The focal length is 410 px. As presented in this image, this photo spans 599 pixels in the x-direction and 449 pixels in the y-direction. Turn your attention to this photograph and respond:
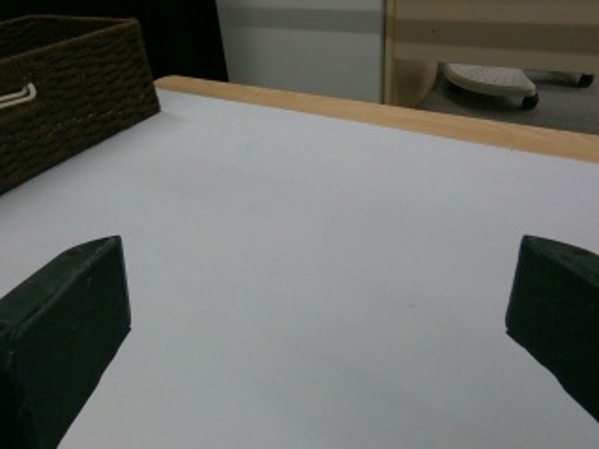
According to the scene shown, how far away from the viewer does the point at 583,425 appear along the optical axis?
200 millimetres

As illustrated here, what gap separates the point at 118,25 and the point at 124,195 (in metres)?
0.225

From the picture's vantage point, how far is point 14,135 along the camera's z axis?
0.412 meters

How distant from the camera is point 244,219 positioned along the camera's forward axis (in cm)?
35.0

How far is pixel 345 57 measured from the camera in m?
1.529

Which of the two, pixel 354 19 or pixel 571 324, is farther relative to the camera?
pixel 354 19

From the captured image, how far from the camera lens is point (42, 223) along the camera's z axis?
37.5cm

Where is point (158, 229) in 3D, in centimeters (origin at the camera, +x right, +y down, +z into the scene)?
(-12.4, 0.4, 35.1)

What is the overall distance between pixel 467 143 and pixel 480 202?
0.100 meters

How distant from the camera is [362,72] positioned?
1.536 m

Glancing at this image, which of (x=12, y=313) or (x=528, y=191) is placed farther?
(x=528, y=191)

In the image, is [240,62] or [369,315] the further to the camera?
[240,62]

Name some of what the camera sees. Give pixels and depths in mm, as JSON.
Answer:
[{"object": "basket", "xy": [6, 141], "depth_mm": 408}]

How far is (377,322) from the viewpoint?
0.257 m

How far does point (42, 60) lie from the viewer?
16.24 inches

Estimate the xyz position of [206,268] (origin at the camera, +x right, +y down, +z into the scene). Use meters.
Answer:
(-0.071, 0.034, 0.308)

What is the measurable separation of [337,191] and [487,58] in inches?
48.46

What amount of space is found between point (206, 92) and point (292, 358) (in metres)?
0.500
